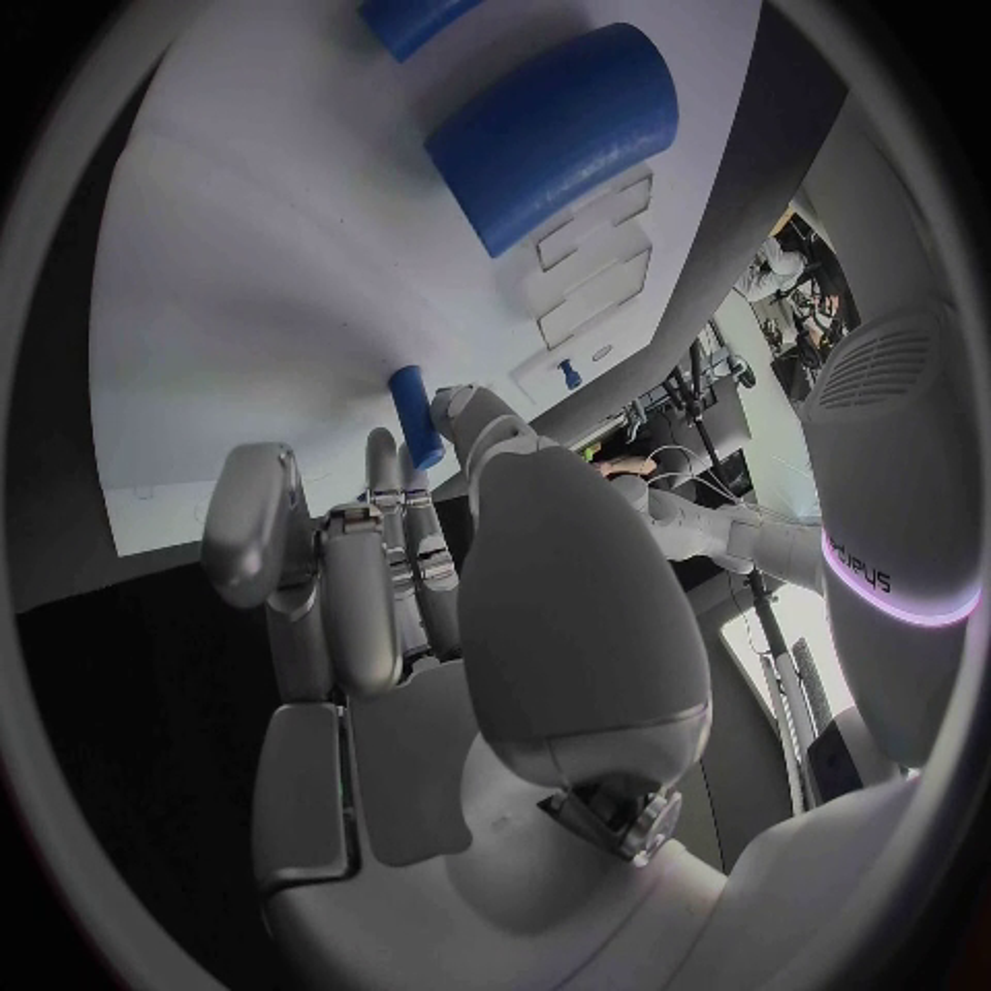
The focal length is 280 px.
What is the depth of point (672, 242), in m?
0.132
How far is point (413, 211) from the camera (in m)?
0.069
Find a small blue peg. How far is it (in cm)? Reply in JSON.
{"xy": [413, 413], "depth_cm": 11.9}
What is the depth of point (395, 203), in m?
0.063
